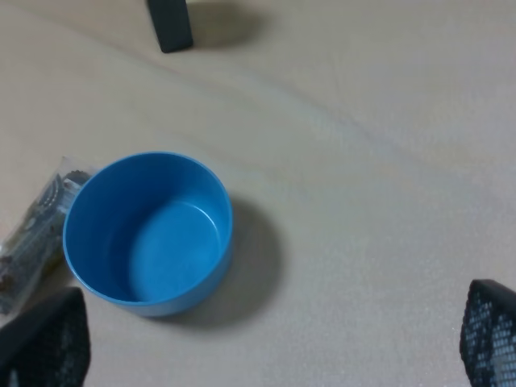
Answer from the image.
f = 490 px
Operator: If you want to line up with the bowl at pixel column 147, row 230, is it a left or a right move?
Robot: left
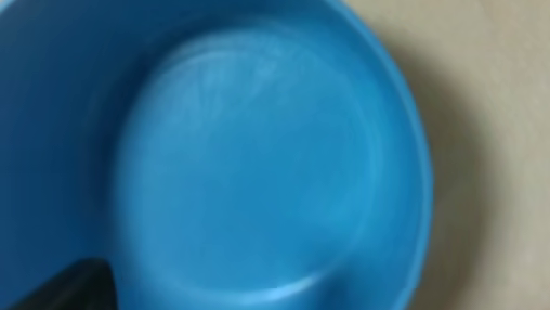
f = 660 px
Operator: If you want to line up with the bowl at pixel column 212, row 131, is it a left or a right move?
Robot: left
